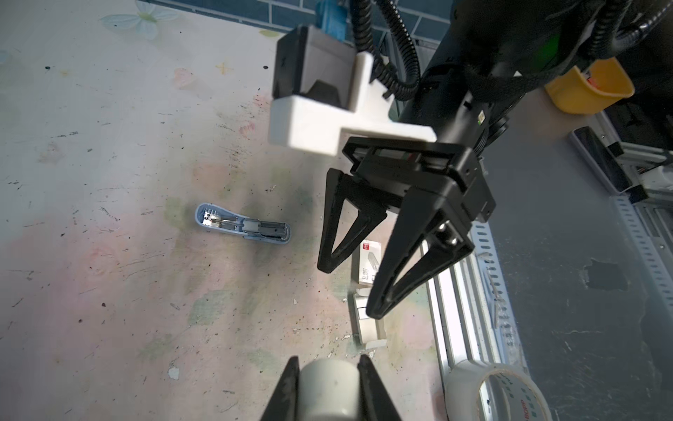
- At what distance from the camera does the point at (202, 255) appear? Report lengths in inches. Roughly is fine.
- About 11 inches.
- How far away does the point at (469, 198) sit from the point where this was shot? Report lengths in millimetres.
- That's 138 millimetres.
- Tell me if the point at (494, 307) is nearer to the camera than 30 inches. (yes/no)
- Yes
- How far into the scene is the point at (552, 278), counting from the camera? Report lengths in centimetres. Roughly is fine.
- I'd estimate 38 centimetres.
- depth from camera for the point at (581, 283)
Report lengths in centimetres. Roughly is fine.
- Around 39 centimetres.
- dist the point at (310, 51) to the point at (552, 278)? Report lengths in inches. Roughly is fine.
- About 19 inches.
